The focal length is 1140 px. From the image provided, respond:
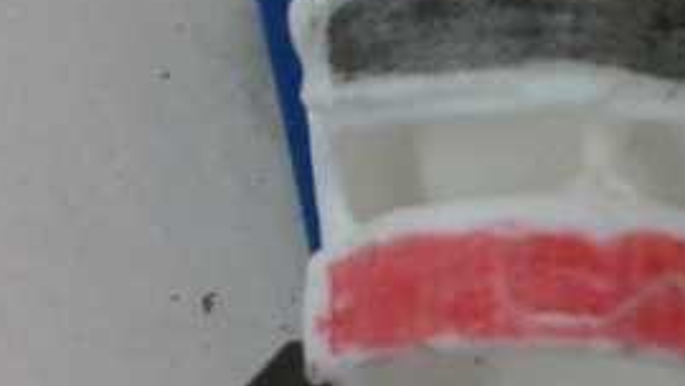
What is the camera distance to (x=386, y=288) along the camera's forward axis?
95 mm

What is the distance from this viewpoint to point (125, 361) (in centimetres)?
17.7

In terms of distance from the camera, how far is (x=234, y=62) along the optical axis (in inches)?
6.59

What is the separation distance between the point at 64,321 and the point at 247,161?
35mm

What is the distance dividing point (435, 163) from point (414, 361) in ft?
0.055

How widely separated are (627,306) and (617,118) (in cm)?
1.6

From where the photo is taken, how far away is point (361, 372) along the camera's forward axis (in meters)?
0.098

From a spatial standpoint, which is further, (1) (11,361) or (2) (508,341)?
(1) (11,361)

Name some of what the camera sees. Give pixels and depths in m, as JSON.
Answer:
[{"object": "red strap", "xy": [567, 295], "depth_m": 0.088}, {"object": "black strap", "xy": [574, 31], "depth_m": 0.092}]

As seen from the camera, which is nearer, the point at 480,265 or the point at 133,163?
the point at 480,265

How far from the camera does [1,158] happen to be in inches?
6.66

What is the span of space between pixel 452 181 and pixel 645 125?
1.7 cm

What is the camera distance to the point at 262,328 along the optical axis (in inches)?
6.94

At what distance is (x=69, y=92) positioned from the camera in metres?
0.168

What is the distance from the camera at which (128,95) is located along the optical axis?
0.168 m

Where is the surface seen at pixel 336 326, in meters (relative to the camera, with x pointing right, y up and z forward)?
(0.000, -0.011, 0.099)

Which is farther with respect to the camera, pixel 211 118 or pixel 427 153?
pixel 211 118

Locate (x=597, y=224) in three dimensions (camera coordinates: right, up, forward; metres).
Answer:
(0.020, -0.003, 0.089)
